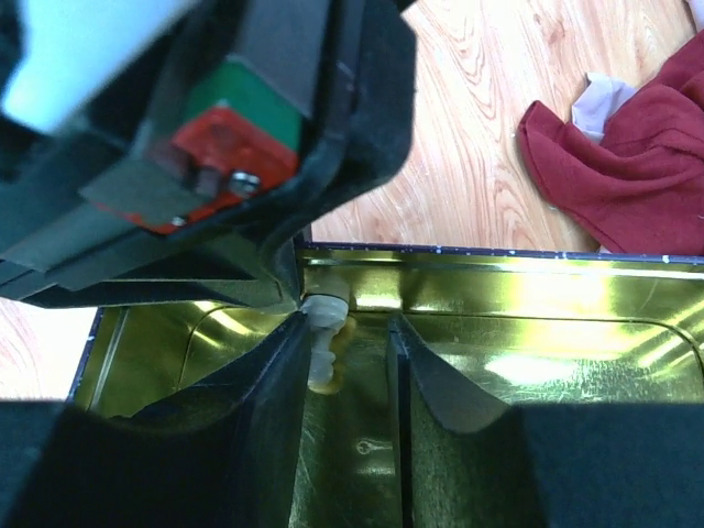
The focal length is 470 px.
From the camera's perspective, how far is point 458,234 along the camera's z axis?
1.122 ft

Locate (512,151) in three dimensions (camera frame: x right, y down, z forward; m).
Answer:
(0.122, -0.086, 0.356)

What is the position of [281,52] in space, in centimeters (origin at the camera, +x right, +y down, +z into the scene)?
(-0.5, -1.6, 3.5)

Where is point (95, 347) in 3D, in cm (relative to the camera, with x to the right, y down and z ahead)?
(-7.3, 2.4, 13.6)

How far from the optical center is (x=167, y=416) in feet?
0.228

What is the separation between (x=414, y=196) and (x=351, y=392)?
0.209 metres

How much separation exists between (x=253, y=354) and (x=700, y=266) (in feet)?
0.384

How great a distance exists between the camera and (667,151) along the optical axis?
0.279 metres

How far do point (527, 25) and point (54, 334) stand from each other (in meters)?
0.404

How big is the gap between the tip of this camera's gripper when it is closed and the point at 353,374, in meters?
0.020

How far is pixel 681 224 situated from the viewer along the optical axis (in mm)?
290

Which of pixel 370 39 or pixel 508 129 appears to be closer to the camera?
pixel 370 39

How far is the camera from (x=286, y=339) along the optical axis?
11.5 cm

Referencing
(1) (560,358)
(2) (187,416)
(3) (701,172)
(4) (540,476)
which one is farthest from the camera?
(3) (701,172)

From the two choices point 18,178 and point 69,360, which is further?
point 69,360

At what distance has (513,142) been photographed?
35.7 centimetres

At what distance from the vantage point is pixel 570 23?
1.237 feet

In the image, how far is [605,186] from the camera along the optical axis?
0.304 meters

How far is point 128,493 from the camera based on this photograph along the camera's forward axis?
4.4 cm

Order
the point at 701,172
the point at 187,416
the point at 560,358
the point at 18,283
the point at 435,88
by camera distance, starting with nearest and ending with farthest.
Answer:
the point at 187,416 → the point at 18,283 → the point at 560,358 → the point at 701,172 → the point at 435,88

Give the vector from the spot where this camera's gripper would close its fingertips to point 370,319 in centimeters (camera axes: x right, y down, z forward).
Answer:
(0.8, 0.0, 1.3)

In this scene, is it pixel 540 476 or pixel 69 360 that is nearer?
pixel 540 476

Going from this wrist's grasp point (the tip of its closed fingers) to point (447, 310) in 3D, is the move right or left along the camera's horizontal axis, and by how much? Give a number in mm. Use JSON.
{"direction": "right", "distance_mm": 33}

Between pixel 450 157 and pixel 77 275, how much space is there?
31.3 centimetres

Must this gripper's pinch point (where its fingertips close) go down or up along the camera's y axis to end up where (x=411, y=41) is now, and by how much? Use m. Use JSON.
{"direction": "up", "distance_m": 0.044}

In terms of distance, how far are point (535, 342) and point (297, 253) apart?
8.4 cm

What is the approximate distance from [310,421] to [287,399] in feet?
0.176
